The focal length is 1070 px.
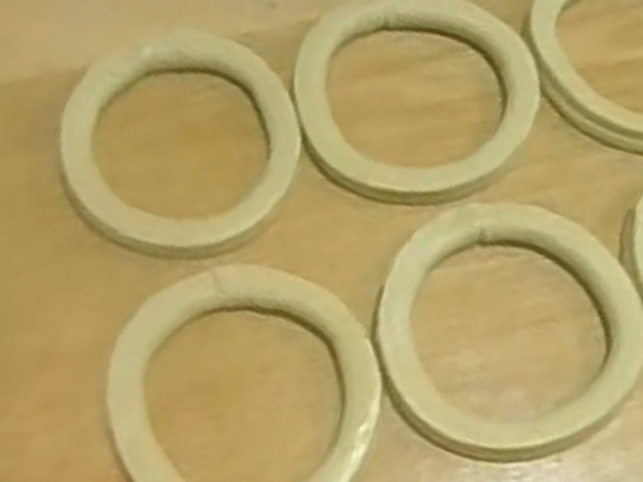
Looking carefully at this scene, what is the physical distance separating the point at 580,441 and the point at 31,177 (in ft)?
1.111

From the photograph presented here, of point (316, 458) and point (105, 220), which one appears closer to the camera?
point (316, 458)

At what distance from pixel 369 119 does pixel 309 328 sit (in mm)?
139

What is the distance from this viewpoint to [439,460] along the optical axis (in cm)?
53.4

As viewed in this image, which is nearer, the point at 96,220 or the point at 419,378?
the point at 419,378

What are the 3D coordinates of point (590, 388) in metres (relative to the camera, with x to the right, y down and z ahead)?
(0.141, 0.077, 0.553)

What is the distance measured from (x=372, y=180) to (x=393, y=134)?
0.105 feet

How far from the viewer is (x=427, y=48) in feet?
2.133

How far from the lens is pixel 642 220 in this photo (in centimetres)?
59.0

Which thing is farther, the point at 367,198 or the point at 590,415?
the point at 367,198

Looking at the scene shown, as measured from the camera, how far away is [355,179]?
2.021ft

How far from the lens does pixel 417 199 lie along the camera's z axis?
612mm

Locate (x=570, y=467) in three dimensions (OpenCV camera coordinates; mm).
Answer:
(125, 114, 532)

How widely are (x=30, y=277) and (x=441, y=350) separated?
0.746 feet

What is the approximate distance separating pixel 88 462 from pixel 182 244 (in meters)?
0.134

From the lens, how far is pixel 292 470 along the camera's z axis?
53.6cm

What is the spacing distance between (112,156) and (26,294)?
94mm

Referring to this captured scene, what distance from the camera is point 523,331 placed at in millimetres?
570

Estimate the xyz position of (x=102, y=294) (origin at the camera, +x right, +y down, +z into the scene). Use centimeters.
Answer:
(-11.9, 2.9, 58.7)

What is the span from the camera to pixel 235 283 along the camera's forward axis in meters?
0.579

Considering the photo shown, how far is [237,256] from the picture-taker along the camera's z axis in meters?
0.601
